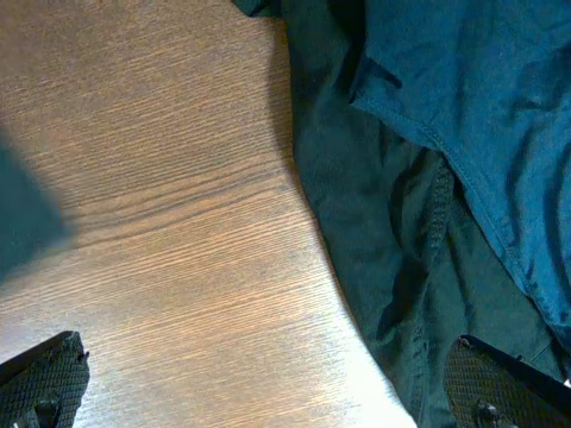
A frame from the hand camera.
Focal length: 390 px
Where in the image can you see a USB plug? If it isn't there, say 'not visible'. not visible
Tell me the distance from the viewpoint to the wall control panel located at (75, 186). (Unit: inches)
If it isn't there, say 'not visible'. not visible
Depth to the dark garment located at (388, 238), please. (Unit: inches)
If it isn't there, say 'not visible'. 10
